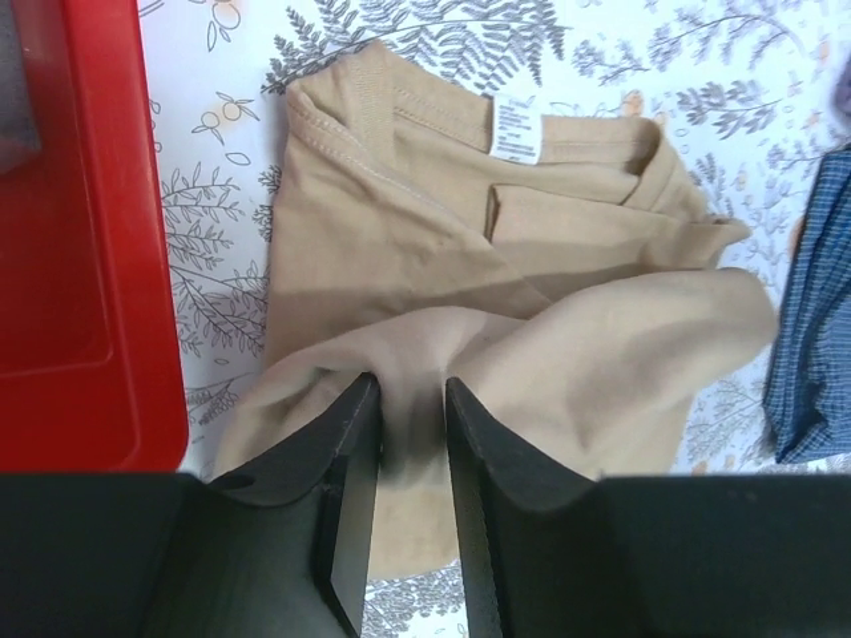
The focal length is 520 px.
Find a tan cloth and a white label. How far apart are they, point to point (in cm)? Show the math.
Tan cloth: pixel (400, 219), depth ≈ 23.0 cm
White label: pixel (519, 129), depth ≈ 26.0 cm
Offset across the image ≈ 7.8 cm
Depth offset = 26.0 − 23.0 = 3.0 cm
Straight-line distance = √(offset across the image² + depth offset²) = √(7.8² + 3.0²) = 8.4 cm
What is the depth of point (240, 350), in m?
0.224
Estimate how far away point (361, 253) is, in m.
0.231
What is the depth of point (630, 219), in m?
0.304
